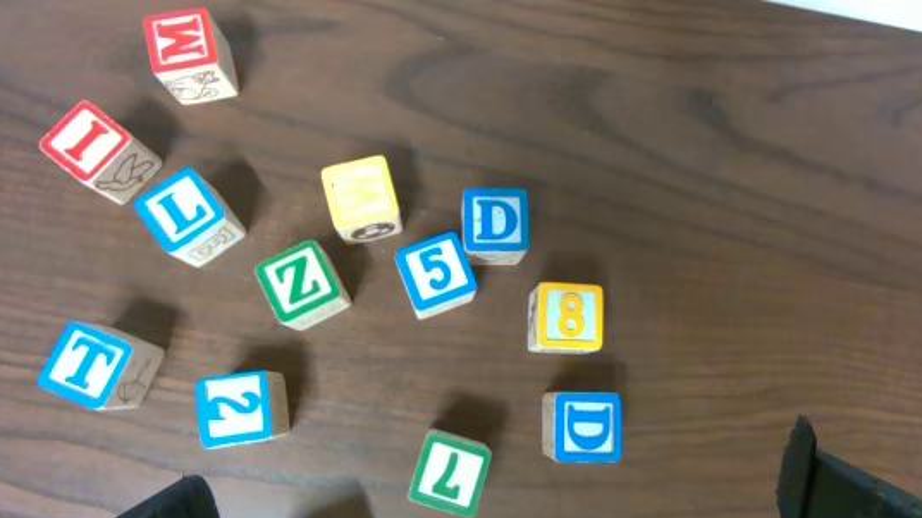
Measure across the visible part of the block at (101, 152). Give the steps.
True size ≈ 3.0 cm
Endpoints: (79, 180), (121, 128)
Size in the image = sqrt((121 - 79)^2 + (180 - 128)^2) = 67 px
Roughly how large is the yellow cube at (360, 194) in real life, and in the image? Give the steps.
True size ≈ 3.7 cm
Endpoints: (352, 162), (371, 239)
Size in the image = sqrt((371 - 352)^2 + (239 - 162)^2) = 79 px
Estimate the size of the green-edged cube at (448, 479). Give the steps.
True size ≈ 3.2 cm
Endpoints: (440, 510), (461, 437)
Size in the image = sqrt((461 - 440)^2 + (510 - 437)^2) = 76 px
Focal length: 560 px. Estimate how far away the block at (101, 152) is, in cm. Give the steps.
Distance = focal length * true size / size in the image = 560 * 3.0 / 67 = 25.1 cm
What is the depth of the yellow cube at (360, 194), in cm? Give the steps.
Distance = focal length * true size / size in the image = 560 * 3.7 / 79 = 26.2 cm
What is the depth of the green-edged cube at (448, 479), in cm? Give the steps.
Distance = focal length * true size / size in the image = 560 * 3.2 / 76 = 23.6 cm
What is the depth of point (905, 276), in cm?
31.4
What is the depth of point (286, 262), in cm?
24.9
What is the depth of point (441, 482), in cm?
24.3
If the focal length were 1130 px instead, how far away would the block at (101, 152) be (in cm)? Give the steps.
Distance = focal length * true size / size in the image = 1130 * 3.0 / 67 = 50.6 cm
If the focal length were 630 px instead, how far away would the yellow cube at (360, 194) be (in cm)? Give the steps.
Distance = focal length * true size / size in the image = 630 * 3.7 / 79 = 29.5 cm
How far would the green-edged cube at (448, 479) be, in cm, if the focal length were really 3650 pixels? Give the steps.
Distance = focal length * true size / size in the image = 3650 * 3.2 / 76 = 153.7 cm
